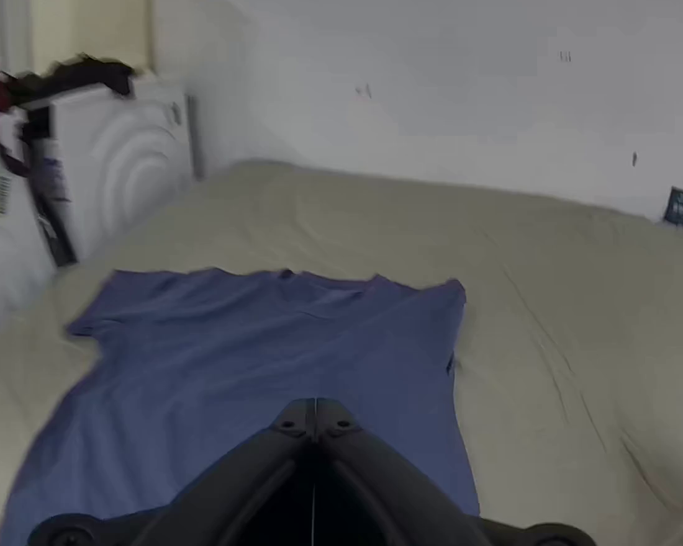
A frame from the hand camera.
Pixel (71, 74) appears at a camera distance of sixty-two centimetres.
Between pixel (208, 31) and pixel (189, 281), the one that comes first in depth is pixel (189, 281).
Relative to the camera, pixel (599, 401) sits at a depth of thirty-six centimetres.
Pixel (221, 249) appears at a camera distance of sixty-three centimetres.
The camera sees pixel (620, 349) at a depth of forty-three centimetres.
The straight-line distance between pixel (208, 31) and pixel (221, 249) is one hundred six centimetres.
